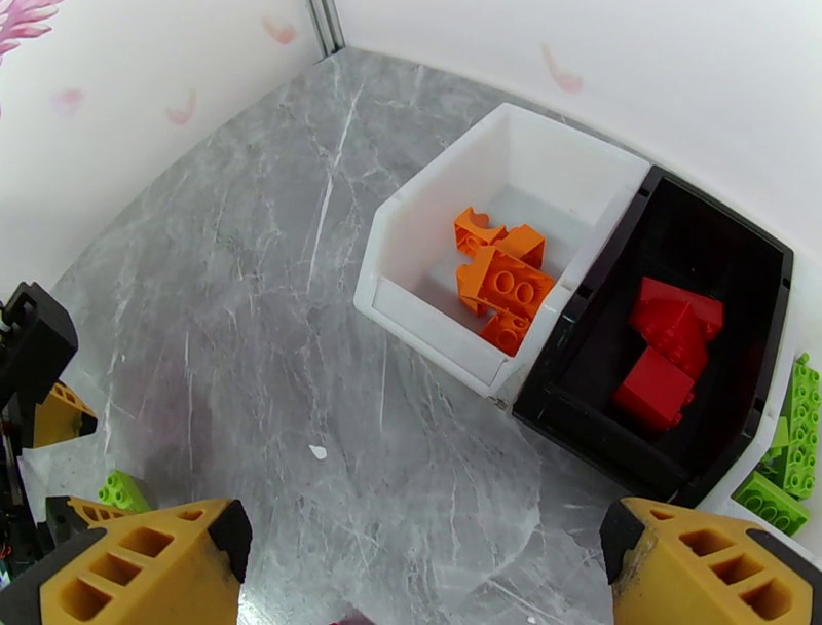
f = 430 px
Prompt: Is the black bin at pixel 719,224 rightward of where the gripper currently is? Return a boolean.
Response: true

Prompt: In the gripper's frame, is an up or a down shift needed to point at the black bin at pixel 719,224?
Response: up

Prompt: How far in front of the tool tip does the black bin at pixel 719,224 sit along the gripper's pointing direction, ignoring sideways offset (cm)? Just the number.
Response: 16.9

